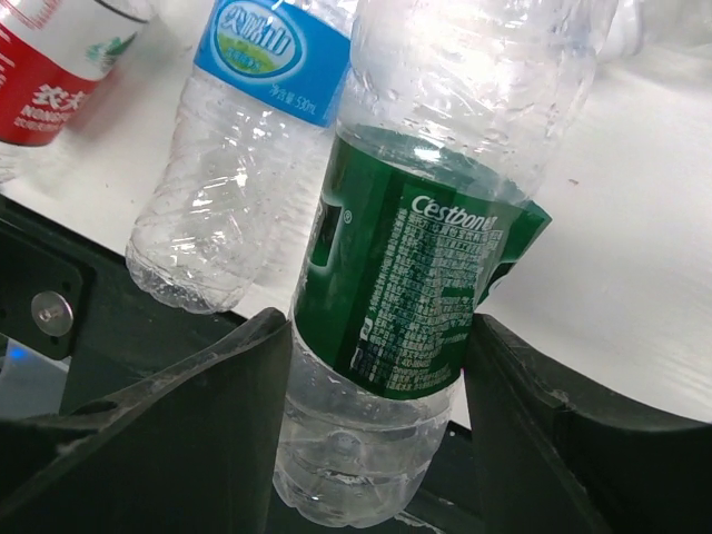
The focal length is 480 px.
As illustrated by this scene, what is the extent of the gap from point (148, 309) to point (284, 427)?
196 millimetres

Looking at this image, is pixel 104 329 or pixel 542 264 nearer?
pixel 542 264

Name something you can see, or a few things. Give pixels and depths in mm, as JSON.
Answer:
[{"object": "green label", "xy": [406, 267], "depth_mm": 111}]

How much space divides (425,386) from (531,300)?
0.14 m

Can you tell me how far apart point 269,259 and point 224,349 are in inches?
6.52

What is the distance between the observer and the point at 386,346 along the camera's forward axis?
117mm

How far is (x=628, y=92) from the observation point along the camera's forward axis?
0.21 m

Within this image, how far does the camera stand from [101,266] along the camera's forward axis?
0.31 m

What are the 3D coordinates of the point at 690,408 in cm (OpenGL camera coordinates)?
(17.1, -7.3, -23.3)

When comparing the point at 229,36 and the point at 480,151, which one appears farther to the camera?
the point at 229,36

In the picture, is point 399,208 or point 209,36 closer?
point 399,208

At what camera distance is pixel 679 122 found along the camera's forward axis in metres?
0.21

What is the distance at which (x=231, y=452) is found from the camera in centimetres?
9.1

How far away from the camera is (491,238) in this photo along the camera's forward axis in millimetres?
112

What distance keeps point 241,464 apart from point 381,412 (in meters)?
0.04

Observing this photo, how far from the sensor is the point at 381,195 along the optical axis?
10.9cm

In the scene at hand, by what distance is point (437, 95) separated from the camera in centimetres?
11.1

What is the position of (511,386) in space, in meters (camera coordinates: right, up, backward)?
(0.030, -0.023, -0.091)
